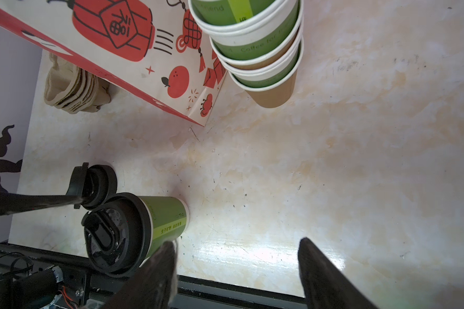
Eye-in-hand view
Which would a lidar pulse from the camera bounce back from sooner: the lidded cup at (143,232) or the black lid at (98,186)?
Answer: The lidded cup.
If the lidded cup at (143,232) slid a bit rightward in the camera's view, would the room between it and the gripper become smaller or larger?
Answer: Smaller.
